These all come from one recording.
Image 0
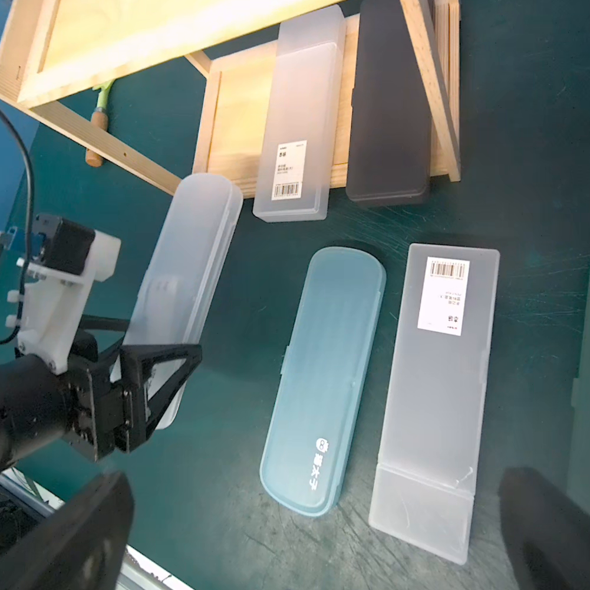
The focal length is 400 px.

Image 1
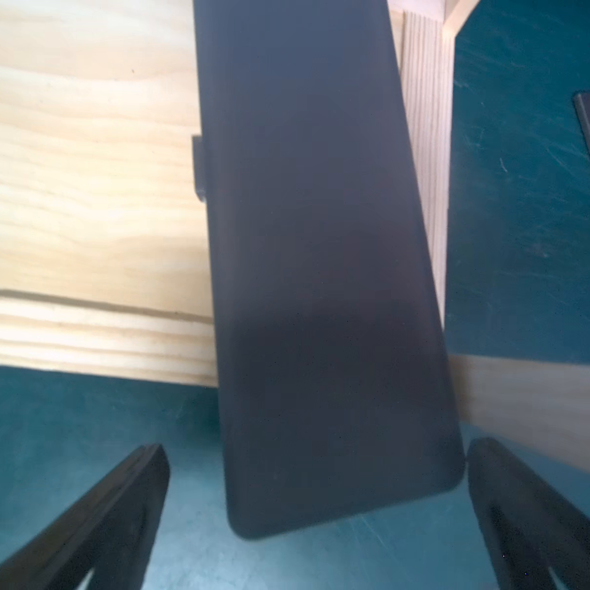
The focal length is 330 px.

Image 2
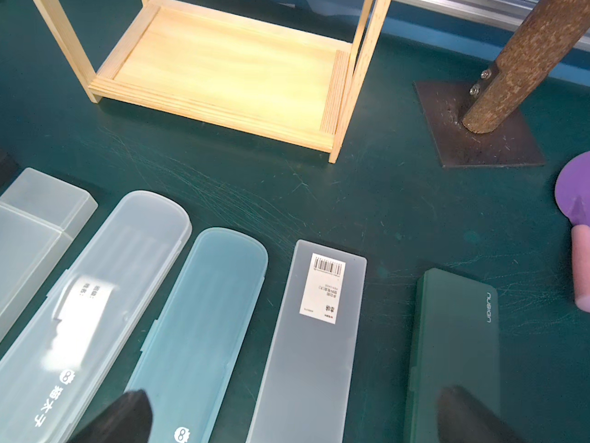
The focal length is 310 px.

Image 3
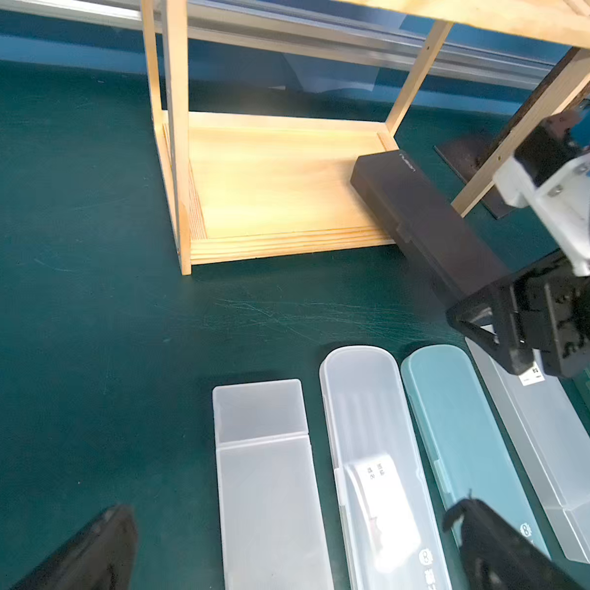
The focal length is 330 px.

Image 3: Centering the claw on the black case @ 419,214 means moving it 120 millimeters right and 23 millimeters up.
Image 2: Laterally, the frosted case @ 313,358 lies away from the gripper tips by 21 millimeters right.
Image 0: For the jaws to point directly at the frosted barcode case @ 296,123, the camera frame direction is up.
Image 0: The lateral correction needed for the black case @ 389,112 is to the right.
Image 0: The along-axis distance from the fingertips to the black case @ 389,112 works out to 316 millimeters.
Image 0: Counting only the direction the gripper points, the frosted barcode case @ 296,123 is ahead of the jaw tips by 354 millimeters.
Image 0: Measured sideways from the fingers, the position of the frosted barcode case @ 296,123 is 13 millimeters left.
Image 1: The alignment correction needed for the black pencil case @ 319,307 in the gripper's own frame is 2 millimeters right and 34 millimeters up.
